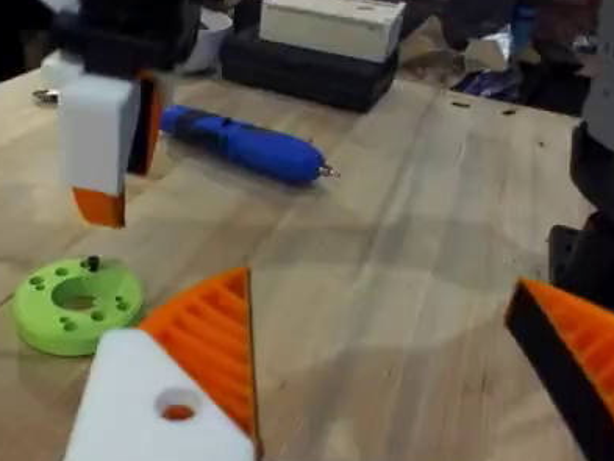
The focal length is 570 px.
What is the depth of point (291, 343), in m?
0.408
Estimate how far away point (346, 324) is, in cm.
43.2
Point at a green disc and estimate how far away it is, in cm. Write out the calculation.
Pixel: (74, 300)
Edges: (14, 307), (141, 307)
Size in pixels = 141 - 14 = 127 px
True size ≈ 8.4 cm
Distance = focal length * true size / size in pixels = 570 * 8.4 / 127 = 37.7 cm
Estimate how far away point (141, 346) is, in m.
0.150
